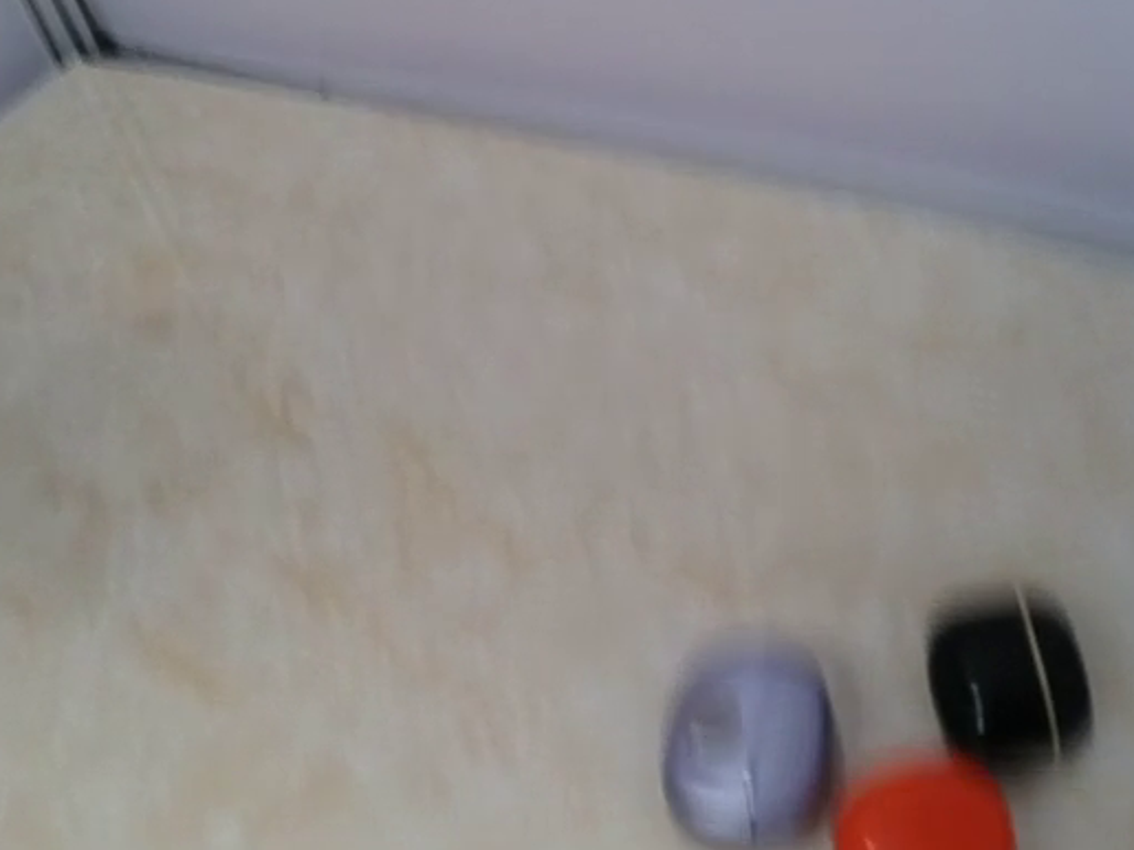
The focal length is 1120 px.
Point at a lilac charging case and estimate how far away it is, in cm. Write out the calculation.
Location: (749, 740)
Edge pixels: (748, 644), (748, 846)
Span in pixels = 846 - 644 = 202 px
Real span ≈ 5.9 cm
Depth = focal length * real span / span in pixels = 1120 * 5.9 / 202 = 32.7 cm
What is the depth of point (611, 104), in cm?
59.6
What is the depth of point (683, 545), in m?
0.387
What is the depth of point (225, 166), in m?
0.639
